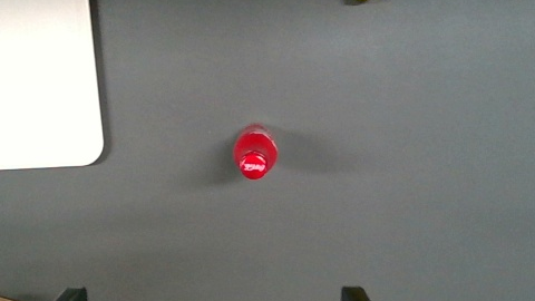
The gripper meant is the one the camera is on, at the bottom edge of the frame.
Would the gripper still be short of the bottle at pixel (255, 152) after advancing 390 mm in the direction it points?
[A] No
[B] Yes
A

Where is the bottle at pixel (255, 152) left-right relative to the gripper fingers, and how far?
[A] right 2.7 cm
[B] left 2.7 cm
A

